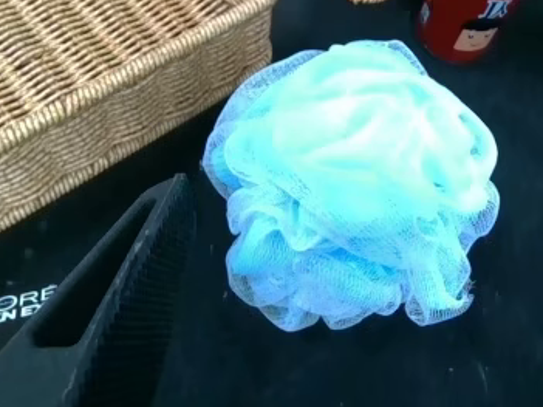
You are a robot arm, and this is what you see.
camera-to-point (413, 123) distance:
203 millimeters
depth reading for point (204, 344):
264 millimeters
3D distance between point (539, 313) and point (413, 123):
154 millimeters
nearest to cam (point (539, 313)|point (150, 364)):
point (150, 364)
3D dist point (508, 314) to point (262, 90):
186 millimeters
